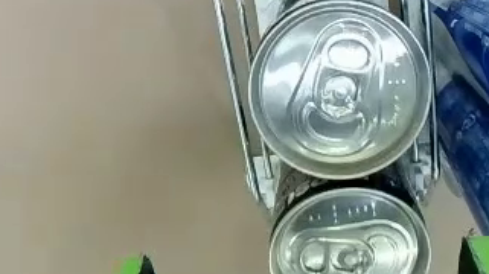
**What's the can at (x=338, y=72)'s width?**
5.3 cm

